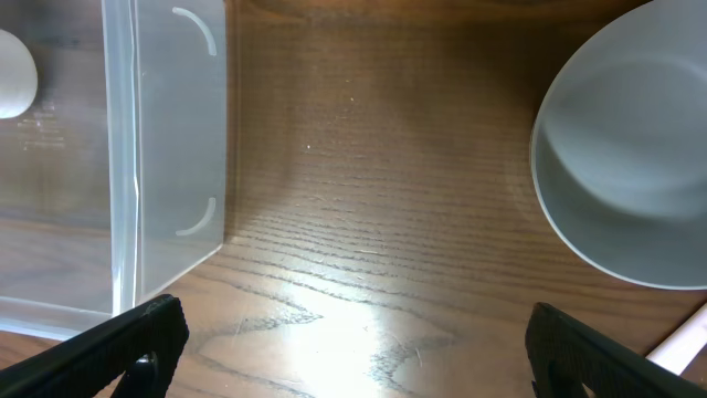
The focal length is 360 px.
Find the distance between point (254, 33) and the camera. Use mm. Somewhere near 215 millimeters.
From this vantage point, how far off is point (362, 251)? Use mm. I'd estimate 224 millimeters.
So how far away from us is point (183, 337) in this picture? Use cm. Its depth is about 9.8 centimeters.
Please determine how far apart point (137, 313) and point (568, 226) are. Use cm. Roughly 18.8 centimeters.
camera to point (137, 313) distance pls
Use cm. Estimated at 7.8 centimeters.
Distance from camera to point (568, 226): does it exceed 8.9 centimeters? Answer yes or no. Yes.
